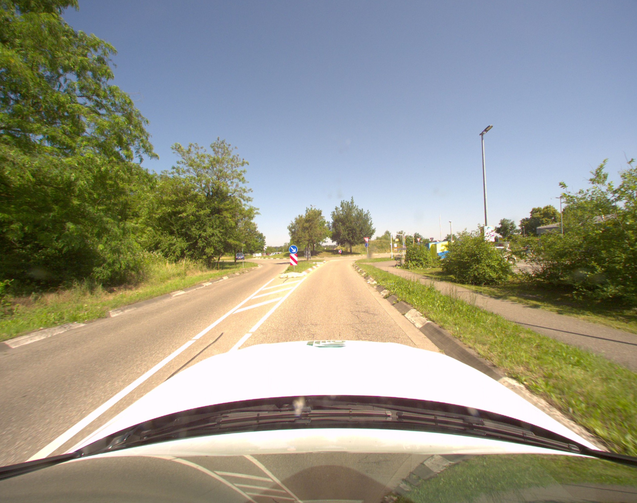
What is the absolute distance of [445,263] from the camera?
16.0 meters

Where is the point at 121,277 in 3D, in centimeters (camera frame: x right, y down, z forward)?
(-989, 134, 1171)

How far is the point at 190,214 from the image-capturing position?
64.7 feet

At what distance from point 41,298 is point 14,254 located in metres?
3.86

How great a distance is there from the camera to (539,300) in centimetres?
765

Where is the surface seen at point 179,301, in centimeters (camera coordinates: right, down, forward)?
(-493, 176, 819)

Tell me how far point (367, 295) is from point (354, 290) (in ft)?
2.79

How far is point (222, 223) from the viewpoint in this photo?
2207 cm

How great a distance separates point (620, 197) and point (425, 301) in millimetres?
6042

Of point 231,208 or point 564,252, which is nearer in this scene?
point 564,252

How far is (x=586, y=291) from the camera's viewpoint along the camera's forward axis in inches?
250

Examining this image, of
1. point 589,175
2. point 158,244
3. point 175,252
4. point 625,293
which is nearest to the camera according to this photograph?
point 625,293

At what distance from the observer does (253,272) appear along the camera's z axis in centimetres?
1971

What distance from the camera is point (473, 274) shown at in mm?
11676

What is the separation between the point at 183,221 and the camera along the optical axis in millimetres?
20883

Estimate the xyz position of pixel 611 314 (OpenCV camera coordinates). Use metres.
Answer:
(7.20, 1.60, 5.96)

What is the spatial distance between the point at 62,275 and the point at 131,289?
316 centimetres

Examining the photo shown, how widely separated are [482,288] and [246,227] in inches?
1077

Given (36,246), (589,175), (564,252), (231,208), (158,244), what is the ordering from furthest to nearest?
(231,208) → (158,244) → (36,246) → (564,252) → (589,175)

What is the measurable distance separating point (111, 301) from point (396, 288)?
9.40 m

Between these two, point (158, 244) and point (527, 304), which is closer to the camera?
point (527, 304)

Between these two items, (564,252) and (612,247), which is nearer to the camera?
(612,247)

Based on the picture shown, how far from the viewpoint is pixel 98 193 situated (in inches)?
352
